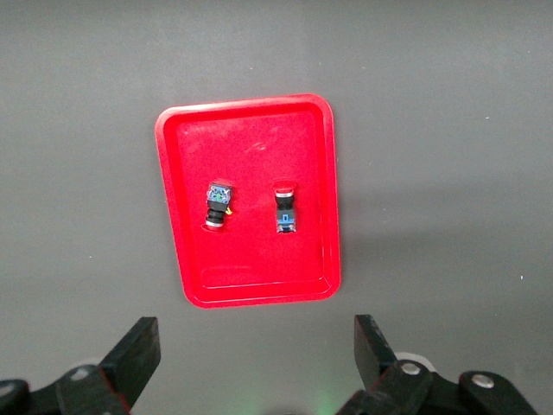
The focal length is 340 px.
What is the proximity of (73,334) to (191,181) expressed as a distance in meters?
0.38

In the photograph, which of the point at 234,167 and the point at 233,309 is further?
the point at 233,309

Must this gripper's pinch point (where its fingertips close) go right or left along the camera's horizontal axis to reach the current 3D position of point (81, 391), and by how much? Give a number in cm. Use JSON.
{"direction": "left", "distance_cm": 4.7}

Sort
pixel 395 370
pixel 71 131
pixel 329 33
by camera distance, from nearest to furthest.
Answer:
1. pixel 395 370
2. pixel 329 33
3. pixel 71 131

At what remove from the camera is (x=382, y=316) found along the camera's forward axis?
60.8cm

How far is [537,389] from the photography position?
0.65m

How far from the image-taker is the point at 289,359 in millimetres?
634

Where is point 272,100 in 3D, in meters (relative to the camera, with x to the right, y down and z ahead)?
(-0.010, -0.164, 0.498)

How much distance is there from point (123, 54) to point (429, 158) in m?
0.50

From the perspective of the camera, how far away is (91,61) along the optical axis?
1.633 ft

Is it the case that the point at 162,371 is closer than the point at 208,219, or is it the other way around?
the point at 208,219

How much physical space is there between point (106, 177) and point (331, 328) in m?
0.47

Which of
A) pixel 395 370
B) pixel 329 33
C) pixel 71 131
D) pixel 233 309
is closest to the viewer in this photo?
pixel 395 370

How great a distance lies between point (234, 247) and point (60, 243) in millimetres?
303

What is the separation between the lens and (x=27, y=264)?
23.06 inches

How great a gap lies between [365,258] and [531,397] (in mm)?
452

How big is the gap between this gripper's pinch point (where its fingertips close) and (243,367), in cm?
53.5

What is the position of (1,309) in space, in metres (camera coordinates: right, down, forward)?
(-0.510, 0.181, 0.610)

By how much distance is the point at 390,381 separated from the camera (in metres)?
0.10

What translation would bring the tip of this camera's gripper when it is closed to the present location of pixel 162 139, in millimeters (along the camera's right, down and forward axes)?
(-166, -170, 339)

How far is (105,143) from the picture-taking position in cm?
53.0

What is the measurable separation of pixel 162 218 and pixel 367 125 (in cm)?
36.6

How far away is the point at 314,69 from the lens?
49.9 centimetres

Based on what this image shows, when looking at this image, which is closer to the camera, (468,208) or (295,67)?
(295,67)

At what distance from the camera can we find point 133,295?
60.1 cm

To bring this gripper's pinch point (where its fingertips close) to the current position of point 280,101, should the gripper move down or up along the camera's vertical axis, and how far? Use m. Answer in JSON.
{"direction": "up", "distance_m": 0.225}

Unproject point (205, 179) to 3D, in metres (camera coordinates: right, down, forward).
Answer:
(-0.120, -0.052, 0.546)
